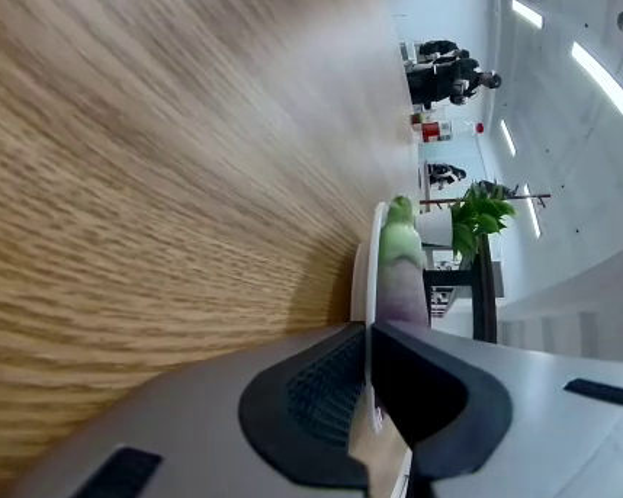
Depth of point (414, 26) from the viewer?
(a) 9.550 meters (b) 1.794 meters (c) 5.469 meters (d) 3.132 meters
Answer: (d)
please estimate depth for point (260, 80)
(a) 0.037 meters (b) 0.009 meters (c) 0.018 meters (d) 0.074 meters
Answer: (d)
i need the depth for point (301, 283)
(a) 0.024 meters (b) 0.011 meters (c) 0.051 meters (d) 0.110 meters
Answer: (d)
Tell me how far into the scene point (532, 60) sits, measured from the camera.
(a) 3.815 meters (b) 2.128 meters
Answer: (b)
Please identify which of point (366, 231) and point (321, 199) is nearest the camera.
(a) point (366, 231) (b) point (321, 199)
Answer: (b)
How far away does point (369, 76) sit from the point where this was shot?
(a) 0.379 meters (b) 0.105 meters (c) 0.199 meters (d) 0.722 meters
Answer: (c)
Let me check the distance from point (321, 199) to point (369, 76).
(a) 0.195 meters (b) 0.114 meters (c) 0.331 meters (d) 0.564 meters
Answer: (a)
